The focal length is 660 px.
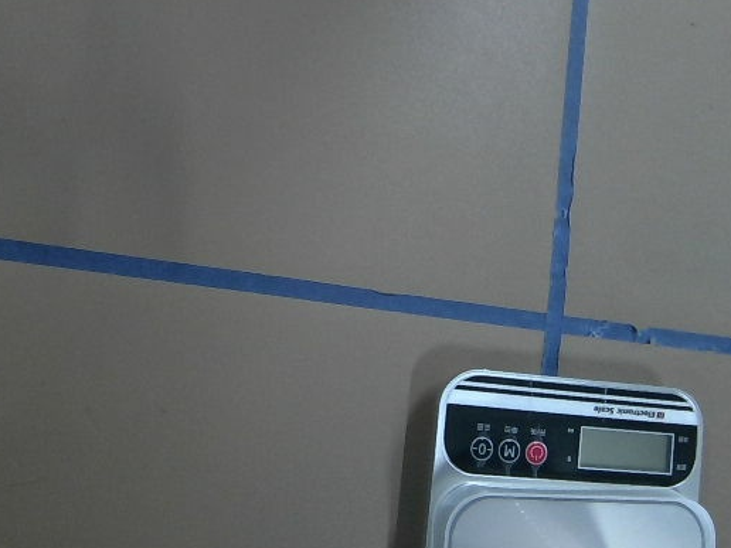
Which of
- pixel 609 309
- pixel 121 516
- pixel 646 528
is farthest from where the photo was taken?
pixel 609 309

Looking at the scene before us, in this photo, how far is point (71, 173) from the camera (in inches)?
12.41

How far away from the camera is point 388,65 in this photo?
352mm

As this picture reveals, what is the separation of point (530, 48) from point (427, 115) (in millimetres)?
73

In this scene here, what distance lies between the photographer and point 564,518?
325 mm

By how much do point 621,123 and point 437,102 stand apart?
0.110m

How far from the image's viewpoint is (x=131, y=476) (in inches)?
12.44

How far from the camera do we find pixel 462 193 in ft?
1.175

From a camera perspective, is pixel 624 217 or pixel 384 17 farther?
pixel 624 217

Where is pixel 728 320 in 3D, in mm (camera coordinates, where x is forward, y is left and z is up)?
(389, -211, -27)

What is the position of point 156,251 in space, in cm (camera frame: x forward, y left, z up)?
(32.2, 10.3, 1.1)

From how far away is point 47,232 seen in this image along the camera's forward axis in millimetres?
312

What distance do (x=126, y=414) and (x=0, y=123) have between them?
15.2cm

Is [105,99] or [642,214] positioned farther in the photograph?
[642,214]

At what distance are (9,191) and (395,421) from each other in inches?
8.74

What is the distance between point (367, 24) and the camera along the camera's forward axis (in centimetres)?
35.0

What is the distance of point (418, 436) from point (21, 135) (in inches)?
9.78

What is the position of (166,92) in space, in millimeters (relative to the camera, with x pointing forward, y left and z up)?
(326, 100, 91)

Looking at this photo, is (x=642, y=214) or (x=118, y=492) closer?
(x=118, y=492)

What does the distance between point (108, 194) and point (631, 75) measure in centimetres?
29.6

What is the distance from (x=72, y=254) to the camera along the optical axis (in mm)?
314

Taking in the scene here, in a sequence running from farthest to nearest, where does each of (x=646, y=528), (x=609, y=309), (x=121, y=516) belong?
(x=609, y=309), (x=646, y=528), (x=121, y=516)

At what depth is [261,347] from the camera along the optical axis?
1.088 feet
